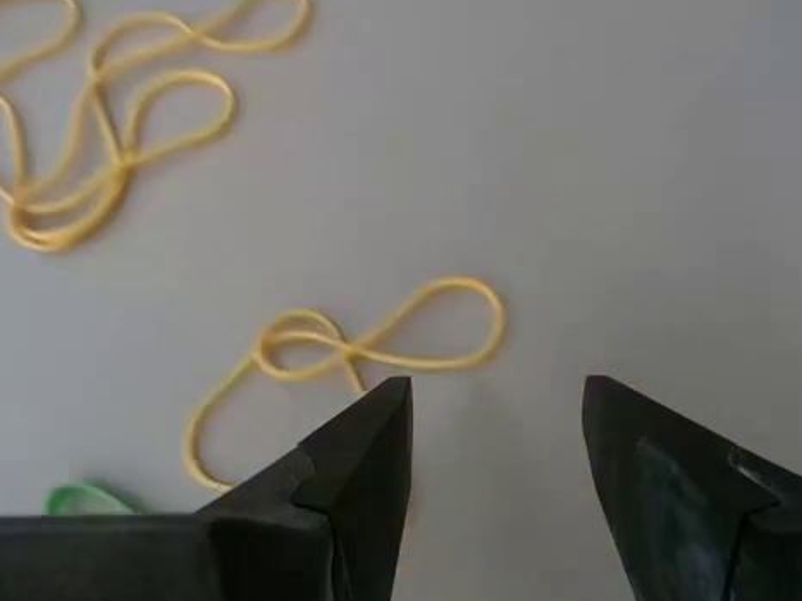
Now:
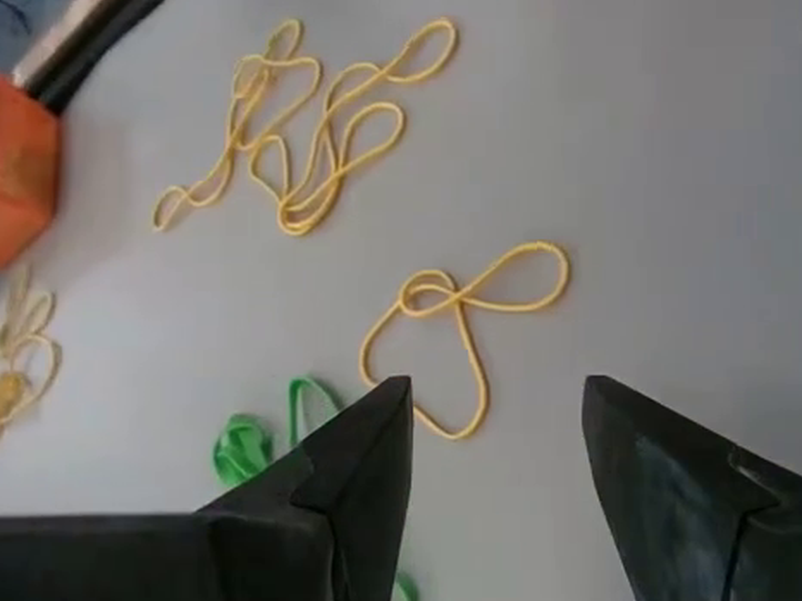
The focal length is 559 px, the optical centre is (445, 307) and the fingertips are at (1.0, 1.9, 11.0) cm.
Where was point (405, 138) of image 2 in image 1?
[238, 125]
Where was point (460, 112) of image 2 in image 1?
[323, 101]
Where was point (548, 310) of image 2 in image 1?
[481, 368]
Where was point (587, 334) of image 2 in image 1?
[535, 400]
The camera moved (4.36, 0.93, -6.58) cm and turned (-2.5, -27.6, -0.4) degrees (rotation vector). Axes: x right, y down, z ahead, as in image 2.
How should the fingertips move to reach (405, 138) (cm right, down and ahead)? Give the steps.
Match in image 1: (238, 125)
Lens distortion: small
With the camera's turn undone = (238, 125) rotated by (2.5, 27.6, 0.4) degrees = (517, 108)
Shift in x = 517 − 405 = 112 px
Pixels from centre = 517 − 445 = 72 px
Depth = (focal length × move right − pixels from centre × move ahead) / shift = (559 × 4.36 − 72 × (-6.58)) / 112 = (2437.24 − (-473.76)) / 112 = 2911 / 112 = 26.0 cm
Right of the camera = (x − centre x) × depth / focal length = (405 − 445) × 26.0 / 559 = -1.9 cm
Down from the camera = (y − centre y) × depth / focal length = (138 − 307) × 26.0 / 559 = -7.9 cm
Offset = (right, down, depth) − fingertips = (-1.9, -7.9, 26.0) − (1.0, 1.9, 11.0) = (-2.9, -9.8, 15.0) cm
Between the fingers? no
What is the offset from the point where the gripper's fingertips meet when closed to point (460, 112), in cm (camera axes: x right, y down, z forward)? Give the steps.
Match in image 1: (323, 101)
Lens distortion: small
With the camera's turn undone = (323, 101) rotated by (2.5, 27.6, 0.4) degrees = (600, 70)
Shift in x = 600 − 460 = 140 px
Pixels from centre = 600 − 445 = 155 px
Depth = (focal length × move right − pixels from centre × move ahead) / shift = (559 × 4.36 − 155 × (-6.58)) / 140 = (2437.24 − (-1019.9)) / 140 = 3457.14 / 140 = 24.7 cm
Right of the camera = (x − centre x) × depth / focal length = (460 − 445) × 24.7 / 559 = 0.7 cm
Down from the camera = (y − centre y) × depth / focal length = (112 − 307) × 24.7 / 559 = -8.6 cm
Offset = (right, down, depth) − fingertips = (0.7, -8.6, 24.7) − (1.0, 1.9, 11.0) = (-0.3, -10.5, 13.7) cm
Between the fingers? no
